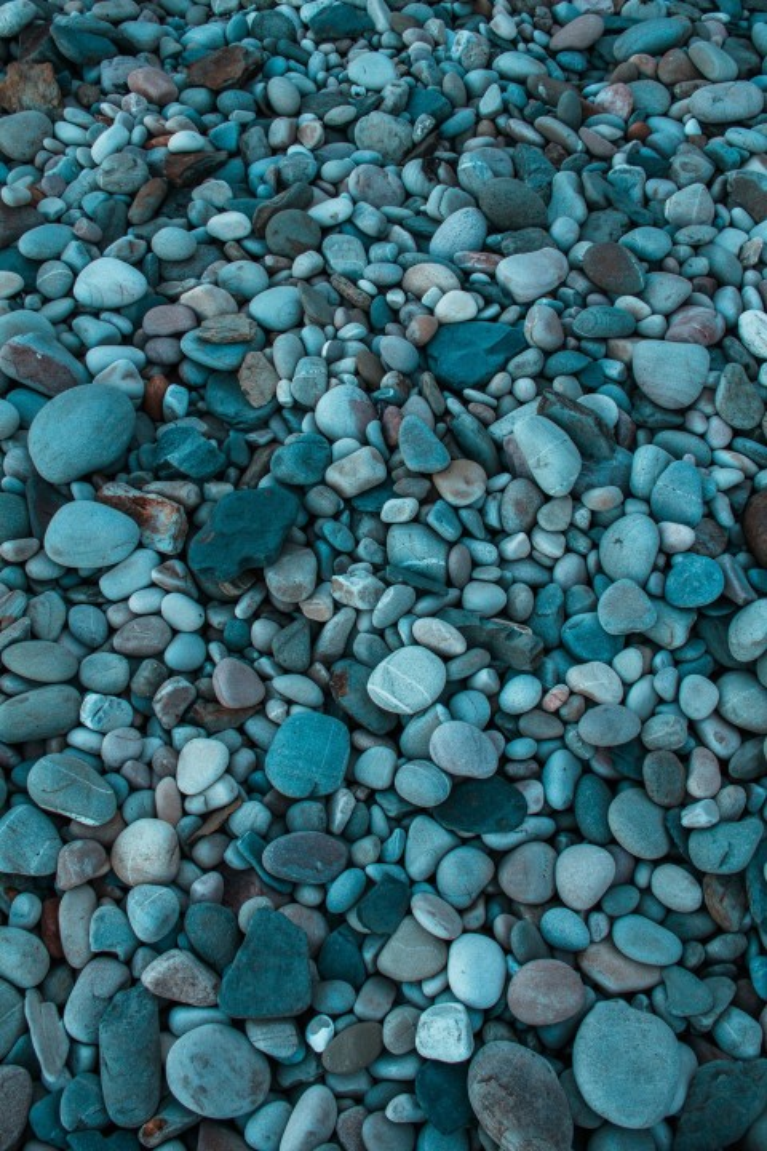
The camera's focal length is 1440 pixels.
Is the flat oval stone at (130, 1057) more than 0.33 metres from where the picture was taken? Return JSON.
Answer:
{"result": true}
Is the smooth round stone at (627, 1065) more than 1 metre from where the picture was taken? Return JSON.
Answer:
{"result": false}
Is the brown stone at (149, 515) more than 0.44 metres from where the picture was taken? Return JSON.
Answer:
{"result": true}
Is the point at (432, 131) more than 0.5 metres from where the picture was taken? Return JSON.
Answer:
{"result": true}
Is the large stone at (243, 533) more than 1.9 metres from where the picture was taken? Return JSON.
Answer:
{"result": false}
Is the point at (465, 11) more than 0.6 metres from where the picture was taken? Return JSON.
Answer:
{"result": true}
